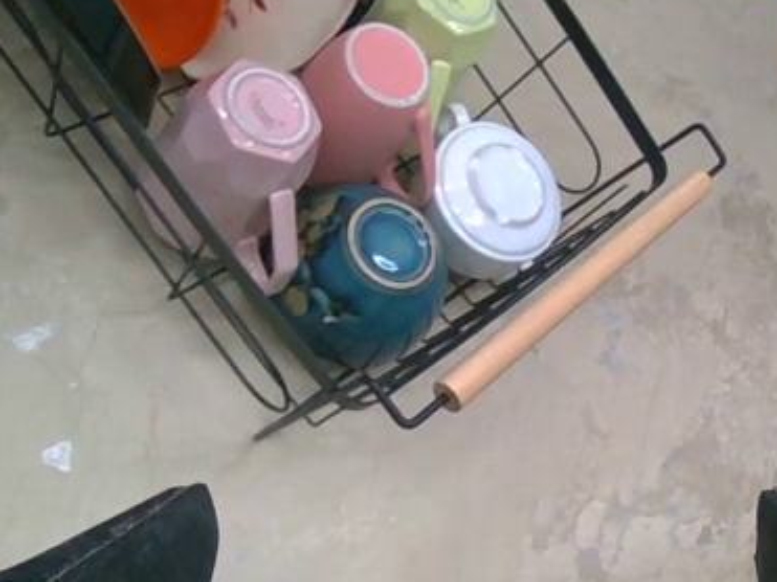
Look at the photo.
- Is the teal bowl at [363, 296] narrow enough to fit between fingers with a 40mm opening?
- no
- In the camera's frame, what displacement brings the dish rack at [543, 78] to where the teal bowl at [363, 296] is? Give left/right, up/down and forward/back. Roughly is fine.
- 113mm left, 209mm down, 253mm back
